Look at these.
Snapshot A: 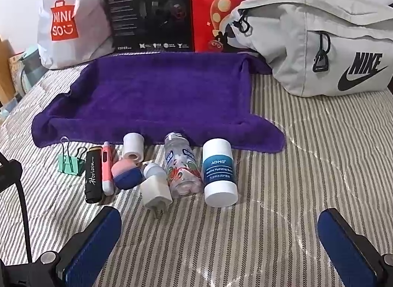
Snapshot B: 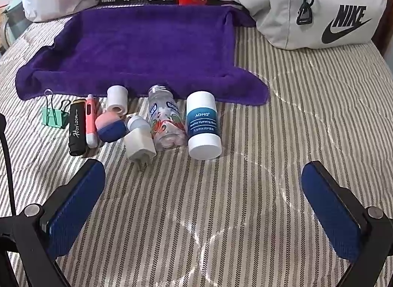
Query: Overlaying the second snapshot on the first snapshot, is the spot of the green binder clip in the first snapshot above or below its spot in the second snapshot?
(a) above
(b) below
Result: b
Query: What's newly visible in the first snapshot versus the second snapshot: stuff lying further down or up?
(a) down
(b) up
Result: b
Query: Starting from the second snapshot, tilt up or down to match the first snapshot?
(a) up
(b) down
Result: a
